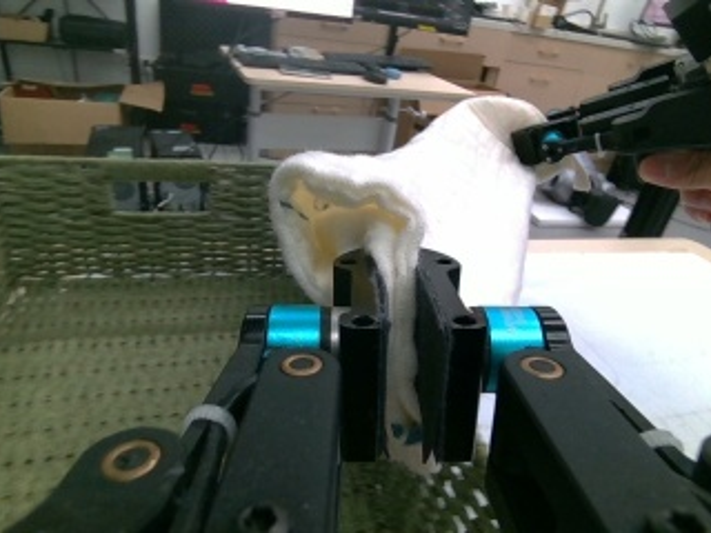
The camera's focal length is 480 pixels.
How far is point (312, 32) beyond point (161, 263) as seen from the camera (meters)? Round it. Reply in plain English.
1.7 metres, approximately.

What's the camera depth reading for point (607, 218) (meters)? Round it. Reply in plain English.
Close to 2.4 metres.

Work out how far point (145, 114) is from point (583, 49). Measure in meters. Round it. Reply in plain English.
It comes to 2.5 metres.

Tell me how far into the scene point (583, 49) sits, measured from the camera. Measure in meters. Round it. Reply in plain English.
Somewhere near 2.9 metres.

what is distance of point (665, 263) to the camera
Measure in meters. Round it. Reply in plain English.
Somewhere near 0.7 metres.

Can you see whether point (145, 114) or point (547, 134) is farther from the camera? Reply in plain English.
point (145, 114)

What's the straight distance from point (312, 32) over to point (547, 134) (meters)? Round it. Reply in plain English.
The distance is about 2.1 metres.

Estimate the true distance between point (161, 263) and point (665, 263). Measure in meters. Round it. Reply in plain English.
Close to 0.6 metres.

